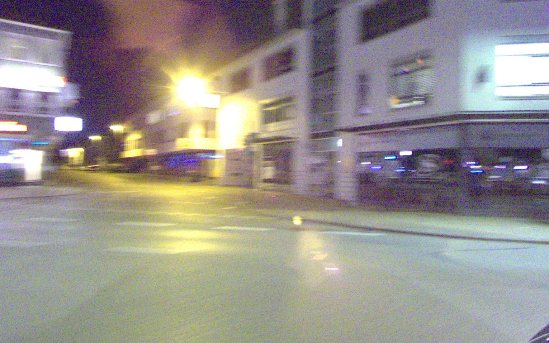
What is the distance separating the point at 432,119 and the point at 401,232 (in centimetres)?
612

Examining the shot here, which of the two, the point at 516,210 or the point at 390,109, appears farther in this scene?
the point at 390,109

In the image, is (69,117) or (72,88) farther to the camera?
(72,88)

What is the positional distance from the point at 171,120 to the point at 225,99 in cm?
1560

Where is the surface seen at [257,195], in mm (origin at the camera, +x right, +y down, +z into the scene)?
(-1032, 1380, 20913)

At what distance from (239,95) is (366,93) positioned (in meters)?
13.4

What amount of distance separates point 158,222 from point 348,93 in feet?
40.3

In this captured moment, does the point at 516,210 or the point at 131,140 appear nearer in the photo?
the point at 516,210

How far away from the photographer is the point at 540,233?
1016 centimetres

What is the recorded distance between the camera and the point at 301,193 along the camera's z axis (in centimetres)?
2208

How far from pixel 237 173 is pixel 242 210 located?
1838cm

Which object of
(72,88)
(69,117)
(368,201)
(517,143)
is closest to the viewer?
(517,143)

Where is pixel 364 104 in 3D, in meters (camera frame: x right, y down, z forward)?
(4.50, -3.28, 18.28)

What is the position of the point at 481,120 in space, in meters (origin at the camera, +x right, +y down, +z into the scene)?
(7.71, -1.83, 13.82)

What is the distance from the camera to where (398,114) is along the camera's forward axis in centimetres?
1636

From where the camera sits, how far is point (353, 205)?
53.4 feet

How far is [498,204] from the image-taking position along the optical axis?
13955 millimetres

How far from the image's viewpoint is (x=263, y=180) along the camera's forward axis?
26.3 meters

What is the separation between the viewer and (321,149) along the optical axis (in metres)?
22.3

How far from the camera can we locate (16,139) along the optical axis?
22663mm

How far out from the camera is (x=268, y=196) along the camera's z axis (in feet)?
66.3

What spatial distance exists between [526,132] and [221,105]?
76.6ft

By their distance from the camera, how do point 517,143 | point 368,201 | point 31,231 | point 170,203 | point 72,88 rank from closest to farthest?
point 31,231 → point 517,143 → point 170,203 → point 368,201 → point 72,88
